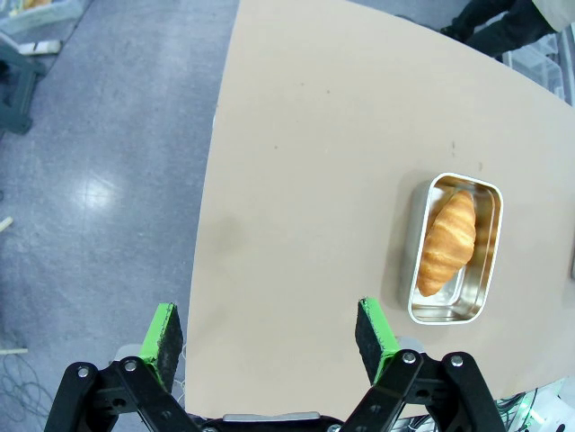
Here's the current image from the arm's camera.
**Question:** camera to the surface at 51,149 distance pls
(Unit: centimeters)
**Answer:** 113.4 centimeters

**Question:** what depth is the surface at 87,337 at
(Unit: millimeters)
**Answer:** 1210 millimeters

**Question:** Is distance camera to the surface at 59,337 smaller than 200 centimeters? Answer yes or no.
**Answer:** yes

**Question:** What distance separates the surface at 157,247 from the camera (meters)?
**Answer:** 1.221 meters

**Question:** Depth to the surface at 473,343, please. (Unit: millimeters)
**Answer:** 436 millimeters

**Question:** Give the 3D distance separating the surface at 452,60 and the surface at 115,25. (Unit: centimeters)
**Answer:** 137.4 centimeters

